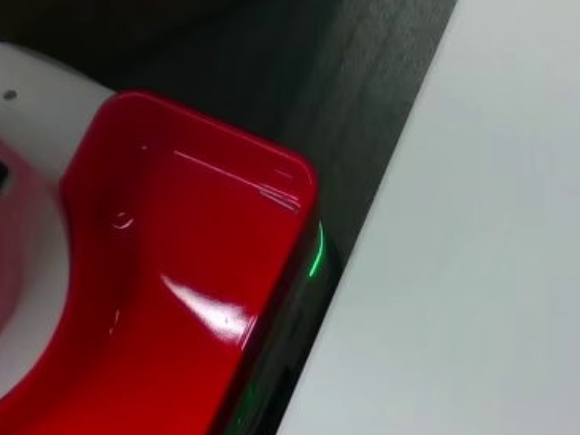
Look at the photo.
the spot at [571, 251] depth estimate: 21 centimetres
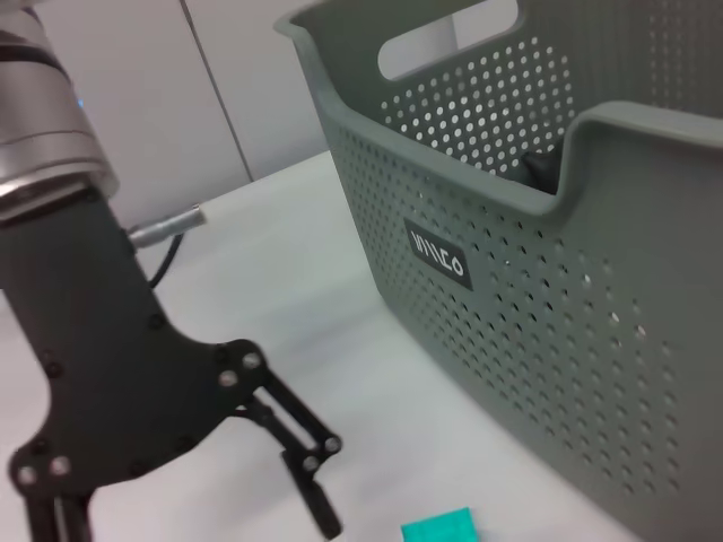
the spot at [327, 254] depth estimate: 55 centimetres
